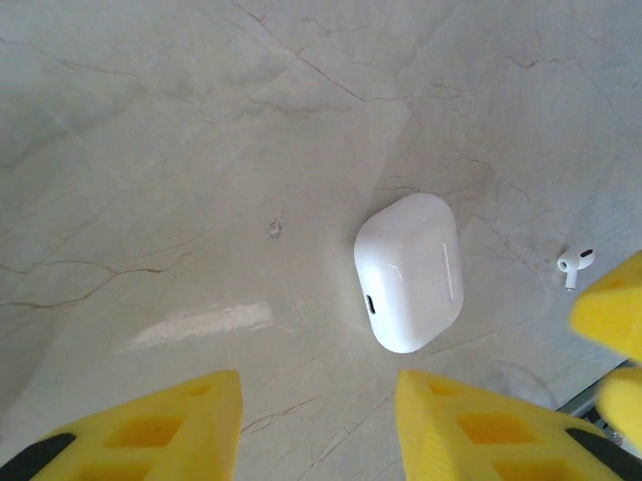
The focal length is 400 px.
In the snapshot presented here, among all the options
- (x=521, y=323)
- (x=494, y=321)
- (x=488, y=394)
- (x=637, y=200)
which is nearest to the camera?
(x=488, y=394)

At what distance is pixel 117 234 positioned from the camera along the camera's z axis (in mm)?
100

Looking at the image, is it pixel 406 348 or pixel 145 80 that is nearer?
pixel 145 80

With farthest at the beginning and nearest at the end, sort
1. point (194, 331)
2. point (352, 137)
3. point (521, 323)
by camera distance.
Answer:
point (521, 323) → point (352, 137) → point (194, 331)

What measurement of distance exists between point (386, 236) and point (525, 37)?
0.132 meters

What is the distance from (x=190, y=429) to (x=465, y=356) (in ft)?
0.598

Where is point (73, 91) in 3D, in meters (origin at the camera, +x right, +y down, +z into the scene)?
(-0.055, -0.034, 0.089)

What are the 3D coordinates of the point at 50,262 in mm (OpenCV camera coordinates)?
(-63, 5, 93)

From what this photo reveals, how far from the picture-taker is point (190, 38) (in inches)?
3.97

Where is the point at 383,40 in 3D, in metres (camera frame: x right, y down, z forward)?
(0.024, -0.071, 0.137)

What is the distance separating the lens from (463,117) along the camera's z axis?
0.171m

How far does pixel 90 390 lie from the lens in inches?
4.08

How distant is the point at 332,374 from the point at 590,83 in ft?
0.754

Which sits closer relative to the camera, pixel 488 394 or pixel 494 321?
pixel 488 394

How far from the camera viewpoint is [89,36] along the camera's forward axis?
8.9 cm

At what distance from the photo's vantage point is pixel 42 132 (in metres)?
0.087

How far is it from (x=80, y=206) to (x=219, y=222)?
3.6cm

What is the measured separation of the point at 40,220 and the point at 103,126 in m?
0.026

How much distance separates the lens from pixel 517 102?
19.2cm

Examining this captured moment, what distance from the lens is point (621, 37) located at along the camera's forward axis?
24.4 centimetres

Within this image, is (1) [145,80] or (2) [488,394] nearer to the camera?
(2) [488,394]

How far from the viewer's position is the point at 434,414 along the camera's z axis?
6.7 centimetres

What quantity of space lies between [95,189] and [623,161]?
343 millimetres
